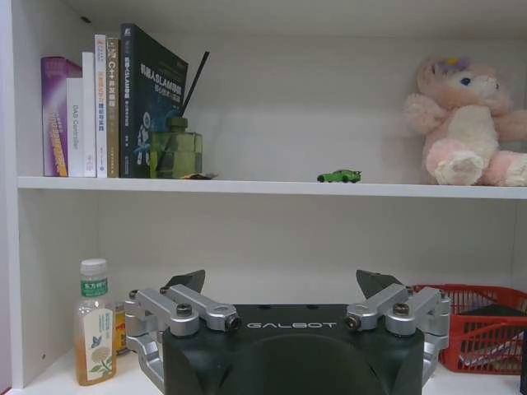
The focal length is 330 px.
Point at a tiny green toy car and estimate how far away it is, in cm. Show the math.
Location: (339, 174)
Opposite edges: (318, 176), (361, 176)
Size in pixels = 361 - 318 = 43 px
Physical size ≈ 7.9 cm
Depth = focal length · physical size / size in pixels = 330 · 7.9 / 43 = 60.6 cm
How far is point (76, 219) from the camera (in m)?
0.667
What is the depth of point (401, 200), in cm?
74.2
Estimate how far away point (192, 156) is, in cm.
60.8
